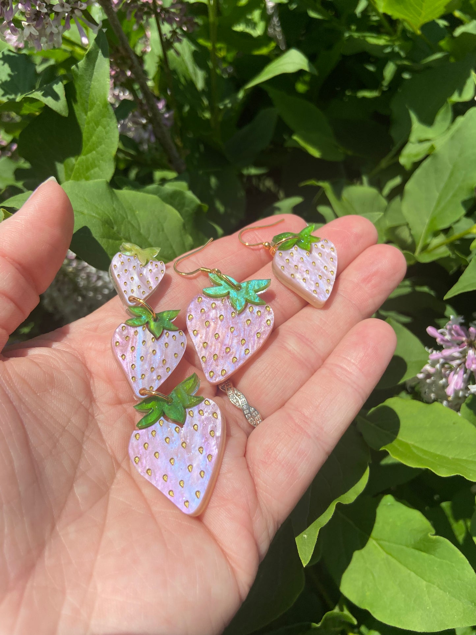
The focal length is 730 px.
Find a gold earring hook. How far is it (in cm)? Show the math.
Location: (204, 268)
Edges: (178, 258), (240, 284)
Span in pixels = sqrt((240 - 178)^2 + (284 - 258)^2) = 67 px
Real span: about 2.3 cm
Distance from the camera = focal length * real span / span in pixels = 730 * 2.3 / 67 = 25.1 cm
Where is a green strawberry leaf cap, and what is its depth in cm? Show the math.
Location: (170, 403)
Edges: (137, 423), (199, 386)
Span in pixels = sqrt((199 - 137)^2 + (423 - 386)^2) = 72 px
Real span: about 2.1 cm
Distance from the camera = focal length * real span / span in pixels = 730 * 2.1 / 72 = 21.3 cm
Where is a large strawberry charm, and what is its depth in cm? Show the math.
Location: (180, 444)
Edges: (176, 387), (186, 513)
Span in pixels = sqrt((186 - 176)^2 + (513 - 387)^2) = 126 px
Real span: about 3.7 cm
Distance from the camera = focal length * real span / span in pixels = 730 * 3.7 / 126 = 21.4 cm
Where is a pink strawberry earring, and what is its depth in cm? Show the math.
Location: (174, 415)
Edges: (125, 243), (195, 513)
Span in pixels = sqrt((195 - 125)^2 + (513 - 243)^2) = 279 px
Real span: about 8.3 cm
Distance from the camera = focal length * real span / span in pixels = 730 * 8.3 / 279 = 21.7 cm
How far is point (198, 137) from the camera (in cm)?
29.2
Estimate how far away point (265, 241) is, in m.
0.263
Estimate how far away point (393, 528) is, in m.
0.228
